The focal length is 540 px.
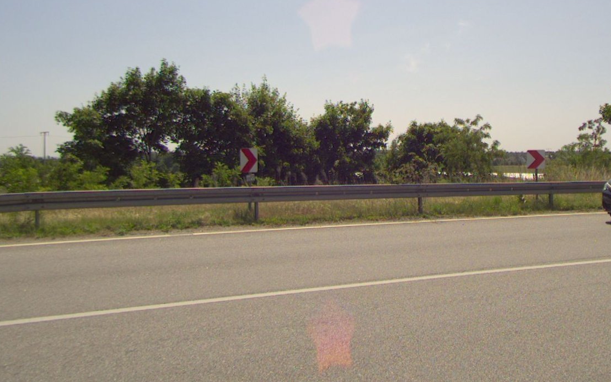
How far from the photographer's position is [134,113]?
28.4 m

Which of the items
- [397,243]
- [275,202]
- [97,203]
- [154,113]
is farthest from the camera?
[154,113]

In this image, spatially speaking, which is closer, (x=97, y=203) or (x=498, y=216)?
(x=97, y=203)

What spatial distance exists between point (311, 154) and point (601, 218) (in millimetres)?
20907

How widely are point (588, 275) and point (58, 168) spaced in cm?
2132

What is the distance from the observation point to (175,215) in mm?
10935

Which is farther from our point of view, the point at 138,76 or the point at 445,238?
the point at 138,76

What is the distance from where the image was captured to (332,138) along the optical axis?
112 feet

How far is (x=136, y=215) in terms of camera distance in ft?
35.9

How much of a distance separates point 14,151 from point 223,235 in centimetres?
1783

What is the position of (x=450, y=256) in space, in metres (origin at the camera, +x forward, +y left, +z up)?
(7.80, -2.12, -0.92)

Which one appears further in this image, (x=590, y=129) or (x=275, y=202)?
(x=590, y=129)

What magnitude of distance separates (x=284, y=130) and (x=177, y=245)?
2299 centimetres

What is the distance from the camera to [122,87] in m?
27.3

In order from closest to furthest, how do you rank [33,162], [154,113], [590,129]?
[33,162] → [154,113] → [590,129]

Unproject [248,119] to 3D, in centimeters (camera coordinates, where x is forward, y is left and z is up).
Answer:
(3011, 306, 378)

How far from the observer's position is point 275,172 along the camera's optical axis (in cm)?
2965

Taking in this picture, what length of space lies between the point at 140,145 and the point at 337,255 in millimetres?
22696

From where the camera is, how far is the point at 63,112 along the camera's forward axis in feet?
84.8

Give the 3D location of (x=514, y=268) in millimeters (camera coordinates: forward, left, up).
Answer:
(7046, -2774, -990)

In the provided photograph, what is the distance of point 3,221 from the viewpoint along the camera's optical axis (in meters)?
9.84

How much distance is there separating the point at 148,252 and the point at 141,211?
3.81 metres

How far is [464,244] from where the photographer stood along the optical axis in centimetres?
860
